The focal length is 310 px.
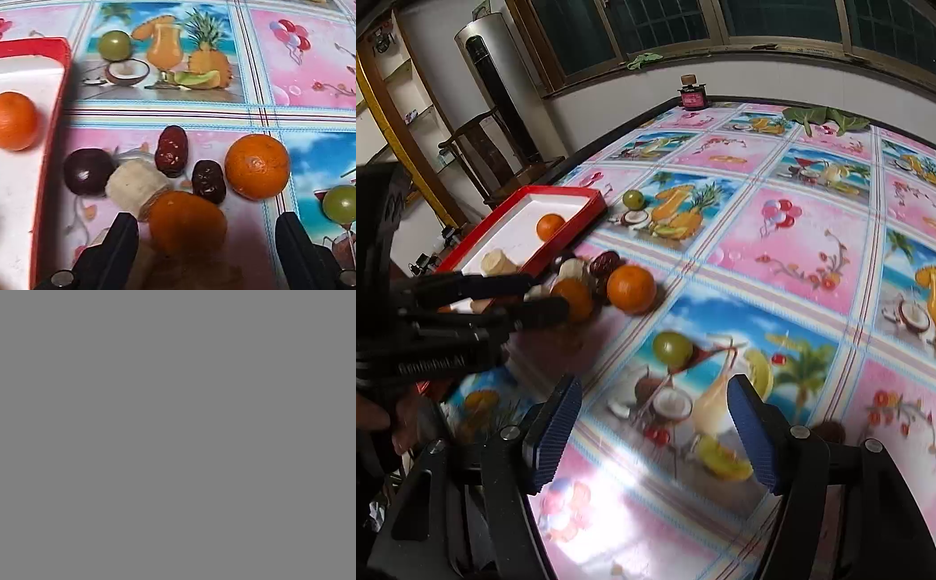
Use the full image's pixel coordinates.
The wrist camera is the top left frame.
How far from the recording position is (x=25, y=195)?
16.1cm

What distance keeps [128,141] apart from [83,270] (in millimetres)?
117

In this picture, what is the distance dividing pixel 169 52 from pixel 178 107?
5.9 centimetres

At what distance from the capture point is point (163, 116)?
203 mm

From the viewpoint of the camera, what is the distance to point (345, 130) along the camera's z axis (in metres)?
0.205

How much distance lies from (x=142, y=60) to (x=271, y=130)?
11.2cm

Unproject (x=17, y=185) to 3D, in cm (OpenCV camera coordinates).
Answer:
(-9.6, 2.4, 16.4)

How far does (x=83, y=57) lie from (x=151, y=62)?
0.056 meters

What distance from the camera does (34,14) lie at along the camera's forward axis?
0.866ft

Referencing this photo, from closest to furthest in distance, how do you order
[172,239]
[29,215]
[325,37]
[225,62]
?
[172,239] < [29,215] < [225,62] < [325,37]

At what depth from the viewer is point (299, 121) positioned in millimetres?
207

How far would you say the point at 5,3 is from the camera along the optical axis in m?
0.278

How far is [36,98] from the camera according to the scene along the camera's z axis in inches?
7.91

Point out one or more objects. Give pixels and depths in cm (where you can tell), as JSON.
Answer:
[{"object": "orange", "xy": [187, 223], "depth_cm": 13.3}, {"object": "pale cut chunk", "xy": [137, 183], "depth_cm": 14.8}, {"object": "green grape", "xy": [343, 204], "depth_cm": 15.4}, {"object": "red tray", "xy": [50, 172]}]

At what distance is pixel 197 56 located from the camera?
9.34 inches

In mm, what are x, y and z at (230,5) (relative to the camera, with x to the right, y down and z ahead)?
(51, -141, 283)

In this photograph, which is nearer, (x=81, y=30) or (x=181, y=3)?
(x=81, y=30)

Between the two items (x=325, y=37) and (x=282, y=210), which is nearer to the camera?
(x=282, y=210)
